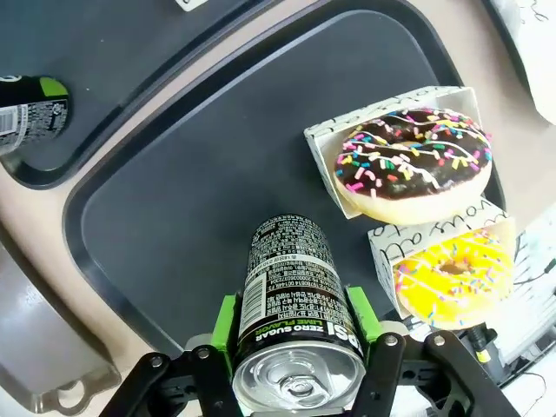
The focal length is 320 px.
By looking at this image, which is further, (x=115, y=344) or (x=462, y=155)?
(x=115, y=344)

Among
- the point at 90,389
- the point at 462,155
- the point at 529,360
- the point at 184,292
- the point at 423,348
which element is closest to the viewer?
the point at 423,348

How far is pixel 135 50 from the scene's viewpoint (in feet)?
0.619

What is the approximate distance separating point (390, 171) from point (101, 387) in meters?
0.365

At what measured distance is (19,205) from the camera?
0.223 metres

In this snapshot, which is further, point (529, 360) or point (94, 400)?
point (529, 360)

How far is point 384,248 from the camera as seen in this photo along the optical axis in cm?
21.7

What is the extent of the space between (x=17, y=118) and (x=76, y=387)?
34.4cm

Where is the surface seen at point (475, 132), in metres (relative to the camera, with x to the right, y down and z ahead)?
(0.106, -0.043, 0.142)

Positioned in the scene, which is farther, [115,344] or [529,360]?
[529,360]

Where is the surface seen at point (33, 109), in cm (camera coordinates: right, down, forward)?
(-15.7, -6.6, 15.0)

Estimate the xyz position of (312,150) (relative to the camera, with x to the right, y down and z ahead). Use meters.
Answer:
(0.024, -0.044, 0.217)

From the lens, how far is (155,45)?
0.619ft

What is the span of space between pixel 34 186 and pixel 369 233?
284mm

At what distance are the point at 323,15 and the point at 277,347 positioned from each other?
205 millimetres

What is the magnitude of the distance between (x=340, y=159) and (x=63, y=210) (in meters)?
0.222

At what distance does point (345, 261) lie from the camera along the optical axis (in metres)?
0.254

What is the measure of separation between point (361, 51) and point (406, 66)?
0.117 feet

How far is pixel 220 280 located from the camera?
0.254 metres

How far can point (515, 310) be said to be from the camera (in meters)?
0.493

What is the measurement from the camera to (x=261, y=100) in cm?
20.7

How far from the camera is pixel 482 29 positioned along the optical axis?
0.189m

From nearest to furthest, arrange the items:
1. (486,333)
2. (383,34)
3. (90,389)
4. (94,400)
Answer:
(383,34), (90,389), (94,400), (486,333)
